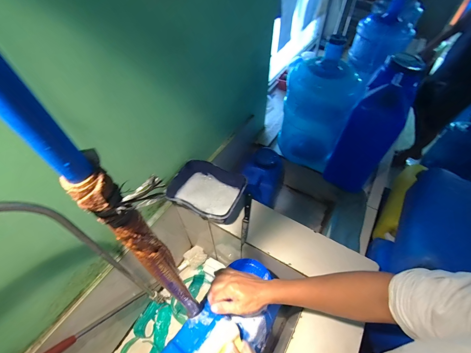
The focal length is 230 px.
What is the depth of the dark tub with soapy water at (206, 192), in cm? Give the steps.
Opposite edges: (173, 177), (244, 206)
Actual size ~ 22.8 cm
Apparent size = sqrt((244 - 173)**2 + (206 - 177)**2) = 77 px
Depth = focal length * actual size / apparent size = 230 * 22.8 / 77 = 68.1 cm
